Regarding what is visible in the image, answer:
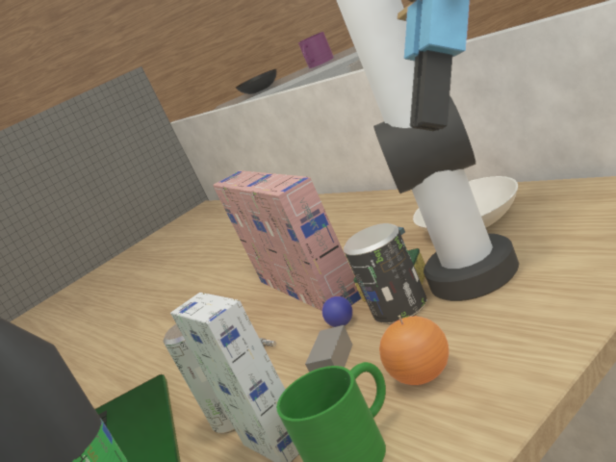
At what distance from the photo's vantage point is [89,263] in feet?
5.756

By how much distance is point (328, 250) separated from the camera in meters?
0.923

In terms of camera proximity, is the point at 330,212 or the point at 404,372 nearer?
the point at 404,372

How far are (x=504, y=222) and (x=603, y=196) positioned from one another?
0.137 metres

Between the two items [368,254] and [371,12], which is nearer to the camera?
[371,12]

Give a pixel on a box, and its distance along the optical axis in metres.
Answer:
[237, 372], 0.646 metres

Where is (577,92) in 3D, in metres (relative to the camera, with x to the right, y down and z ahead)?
(0.385, -0.197, 0.966)

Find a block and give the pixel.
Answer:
[330,348]

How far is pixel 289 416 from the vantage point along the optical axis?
0.647 m

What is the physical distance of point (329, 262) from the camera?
3.037 ft

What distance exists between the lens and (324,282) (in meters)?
0.926

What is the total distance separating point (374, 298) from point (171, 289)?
2.031 feet

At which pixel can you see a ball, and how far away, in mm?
(337, 311), 882 mm

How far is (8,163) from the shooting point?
1635 millimetres

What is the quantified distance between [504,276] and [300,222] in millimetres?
269

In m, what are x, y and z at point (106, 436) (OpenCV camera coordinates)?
(-0.172, 0.176, 0.579)

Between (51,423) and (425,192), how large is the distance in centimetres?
48.2

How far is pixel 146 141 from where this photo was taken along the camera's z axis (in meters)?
1.848

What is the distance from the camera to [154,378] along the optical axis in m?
0.973

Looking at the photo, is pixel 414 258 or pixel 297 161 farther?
pixel 297 161
